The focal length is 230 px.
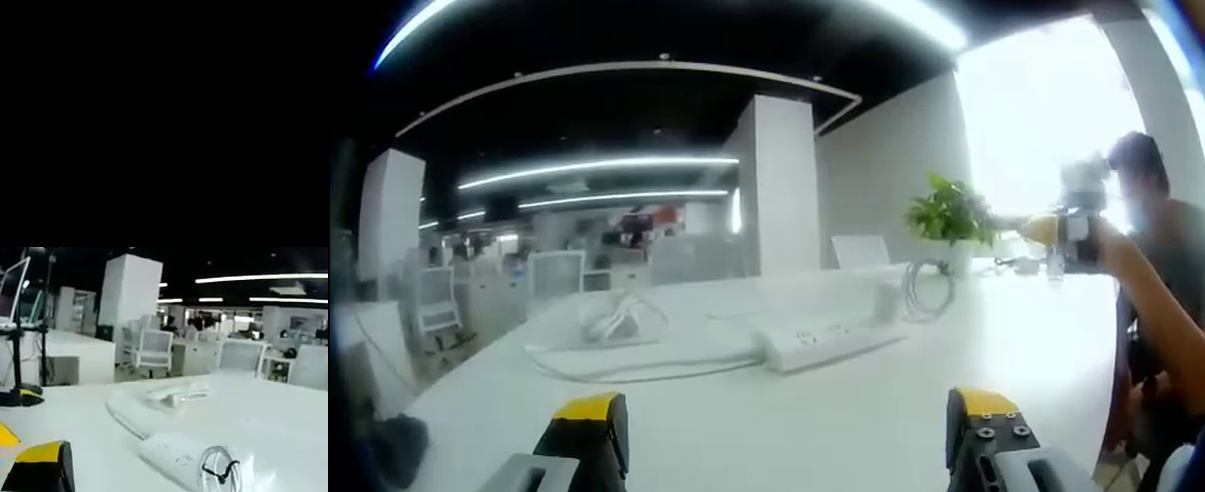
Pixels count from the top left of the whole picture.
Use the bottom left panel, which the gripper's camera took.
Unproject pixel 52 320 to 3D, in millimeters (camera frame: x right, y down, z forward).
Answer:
(-2568, -1005, 4775)

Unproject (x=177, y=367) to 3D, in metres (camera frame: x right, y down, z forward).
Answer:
(0.205, -0.033, 3.505)

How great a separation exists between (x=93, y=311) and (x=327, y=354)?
486.3 centimetres

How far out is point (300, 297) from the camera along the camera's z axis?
3689 millimetres

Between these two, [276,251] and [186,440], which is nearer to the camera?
[186,440]

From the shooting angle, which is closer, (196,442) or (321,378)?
(196,442)

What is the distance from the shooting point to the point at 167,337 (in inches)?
129.56

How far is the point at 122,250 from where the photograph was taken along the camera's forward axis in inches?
178.57

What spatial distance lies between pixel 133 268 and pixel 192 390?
13.217 ft

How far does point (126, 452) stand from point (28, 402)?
0.198m

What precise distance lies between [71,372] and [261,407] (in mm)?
2091

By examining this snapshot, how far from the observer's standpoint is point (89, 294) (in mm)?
5008

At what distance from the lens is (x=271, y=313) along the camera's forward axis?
4.063 metres

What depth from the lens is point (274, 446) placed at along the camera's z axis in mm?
407

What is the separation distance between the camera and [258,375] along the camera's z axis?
194.2cm

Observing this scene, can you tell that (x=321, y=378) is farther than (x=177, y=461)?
Yes

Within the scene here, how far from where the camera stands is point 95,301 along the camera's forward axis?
5023mm

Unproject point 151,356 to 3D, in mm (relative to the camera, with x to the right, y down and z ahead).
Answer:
(-179, -182, 3263)

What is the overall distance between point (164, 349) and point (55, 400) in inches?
108.63

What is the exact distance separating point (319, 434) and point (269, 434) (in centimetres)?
12.7

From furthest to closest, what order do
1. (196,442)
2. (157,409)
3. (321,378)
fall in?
(321,378) → (157,409) → (196,442)

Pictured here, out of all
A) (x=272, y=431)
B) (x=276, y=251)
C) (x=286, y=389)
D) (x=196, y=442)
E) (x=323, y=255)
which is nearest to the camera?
(x=196, y=442)

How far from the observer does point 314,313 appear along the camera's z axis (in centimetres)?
359.7
